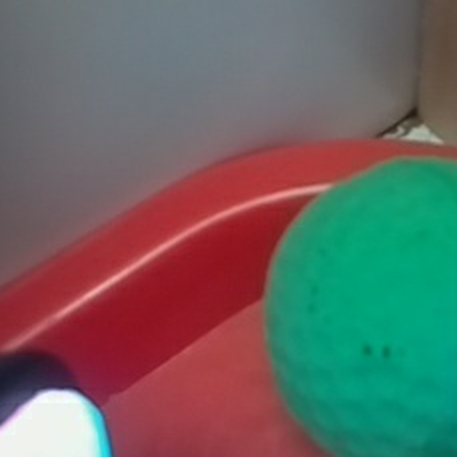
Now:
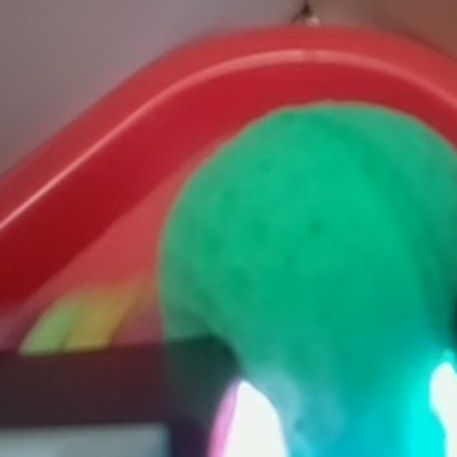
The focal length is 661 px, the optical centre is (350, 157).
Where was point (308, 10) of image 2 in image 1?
[415, 115]
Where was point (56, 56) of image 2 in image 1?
[68, 150]
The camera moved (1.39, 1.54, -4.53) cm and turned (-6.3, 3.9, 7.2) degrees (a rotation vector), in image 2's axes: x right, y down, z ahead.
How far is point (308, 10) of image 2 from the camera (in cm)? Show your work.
Match in image 1: (415, 115)
Lens distortion: small
With the camera's turn undone = (415, 115) rotated by (6.3, -3.9, -7.2) degrees = (360, 37)
Disparity in x = 360 − 308 = 52 px
Pixels from centre = 360 − 350 = 10 px
Depth = (focal length × move right − pixels from centre × move ahead) ÷ disparity = (661 × 1.39 − 10 × (-4.53)) ÷ 52 = (918.79 − (-45.3)) ÷ 52 = 964.09 ÷ 52 = 18.5 cm
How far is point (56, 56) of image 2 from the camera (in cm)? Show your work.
Match in image 1: (68, 150)
Lens distortion: small
With the camera's turn undone = (68, 150) rotated by (6.3, -3.9, -7.2) degrees = (9, 115)
Disparity in y = 115 − 56 = 59 px
Pixels from centre = 115 − 157 = -42 px
Depth = (focal length × move down − pixels from centre × move ahead) ÷ disparity = (661 × 1.54 − (-42) × (-4.53)) ÷ 59 = (1017.94 − 190.26) ÷ 59 = 827.68 ÷ 59 = 14.0 cm
